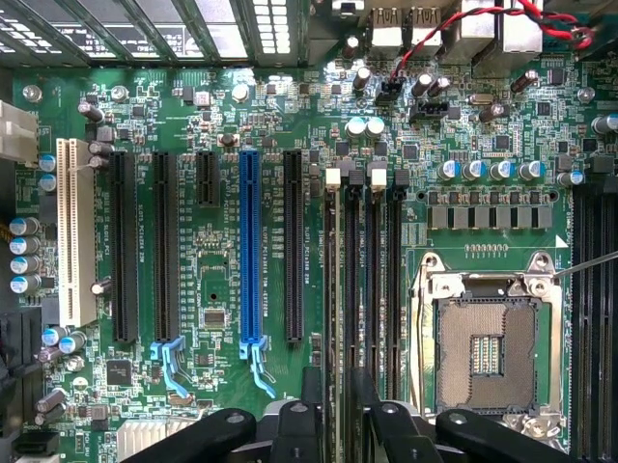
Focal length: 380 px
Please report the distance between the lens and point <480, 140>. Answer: 189 millimetres.
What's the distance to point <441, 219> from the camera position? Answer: The depth is 184 millimetres.
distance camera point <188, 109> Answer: The depth is 187 millimetres.
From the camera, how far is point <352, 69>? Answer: It's 188 millimetres away.
